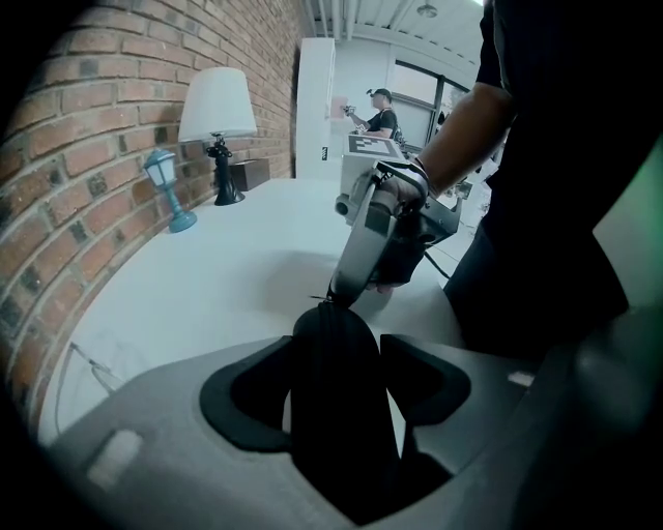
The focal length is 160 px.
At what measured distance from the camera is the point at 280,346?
0.09m

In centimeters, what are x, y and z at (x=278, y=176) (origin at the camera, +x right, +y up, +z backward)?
(-43.8, 65.2, -111.3)

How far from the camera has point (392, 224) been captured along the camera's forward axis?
0.12 m

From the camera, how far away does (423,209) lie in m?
0.14

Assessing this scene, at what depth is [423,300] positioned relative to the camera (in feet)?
0.63

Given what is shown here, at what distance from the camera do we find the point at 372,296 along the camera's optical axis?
0.19m

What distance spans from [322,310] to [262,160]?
0.69m

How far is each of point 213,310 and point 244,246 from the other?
127 millimetres

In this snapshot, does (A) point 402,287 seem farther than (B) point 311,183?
No

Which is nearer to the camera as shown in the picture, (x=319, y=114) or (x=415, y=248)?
(x=415, y=248)

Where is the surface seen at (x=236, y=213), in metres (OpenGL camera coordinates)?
(-0.246, 0.115, -0.352)

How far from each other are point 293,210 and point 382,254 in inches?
12.45

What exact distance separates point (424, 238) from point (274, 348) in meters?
0.17

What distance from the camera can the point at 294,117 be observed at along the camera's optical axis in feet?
3.72

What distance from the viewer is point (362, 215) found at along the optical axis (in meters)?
0.13

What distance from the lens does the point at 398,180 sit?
137 mm

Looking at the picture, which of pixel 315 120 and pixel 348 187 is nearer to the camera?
pixel 348 187
